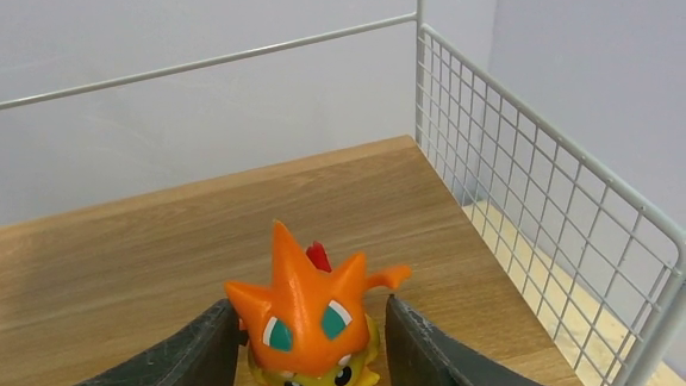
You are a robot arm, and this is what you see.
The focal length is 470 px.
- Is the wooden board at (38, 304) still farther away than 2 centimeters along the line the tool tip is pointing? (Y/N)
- Y.
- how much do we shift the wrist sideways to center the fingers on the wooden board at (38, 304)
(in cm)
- Left: 13.4 centimeters.
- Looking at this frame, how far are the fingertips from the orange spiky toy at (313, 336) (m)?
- 0.025 meters.
